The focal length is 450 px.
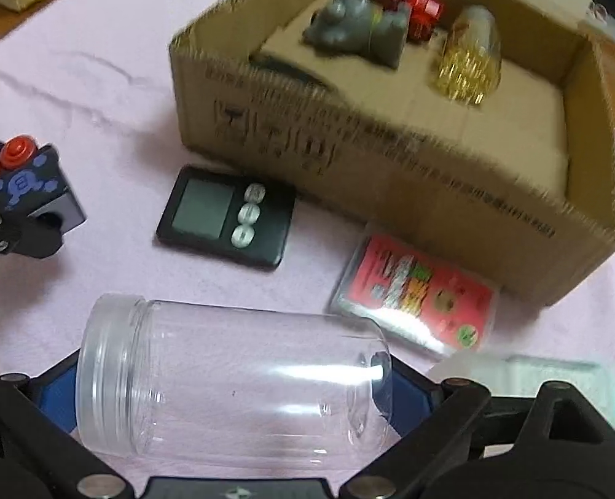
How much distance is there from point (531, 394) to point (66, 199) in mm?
205

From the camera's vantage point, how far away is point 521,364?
0.545 feet

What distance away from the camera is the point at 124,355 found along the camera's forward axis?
10.3 cm

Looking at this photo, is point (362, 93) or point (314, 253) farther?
point (362, 93)

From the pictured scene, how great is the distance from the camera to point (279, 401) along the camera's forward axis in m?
0.110

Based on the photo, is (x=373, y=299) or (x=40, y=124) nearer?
(x=373, y=299)

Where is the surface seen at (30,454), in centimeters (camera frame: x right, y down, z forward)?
(-4.2, 3.3, 5.7)

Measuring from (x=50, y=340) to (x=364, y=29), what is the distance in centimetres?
28.2

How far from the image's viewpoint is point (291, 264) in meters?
0.243

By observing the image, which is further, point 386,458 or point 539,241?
point 539,241

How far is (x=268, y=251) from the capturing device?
23.5 centimetres

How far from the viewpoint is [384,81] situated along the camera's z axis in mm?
308

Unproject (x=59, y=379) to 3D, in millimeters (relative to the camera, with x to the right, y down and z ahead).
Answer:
(-60, 33, 97)

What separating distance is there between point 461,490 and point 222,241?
19.5 cm

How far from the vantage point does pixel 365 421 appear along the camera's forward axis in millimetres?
113

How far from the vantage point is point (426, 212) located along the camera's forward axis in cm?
22.9

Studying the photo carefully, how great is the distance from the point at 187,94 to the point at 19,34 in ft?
0.762
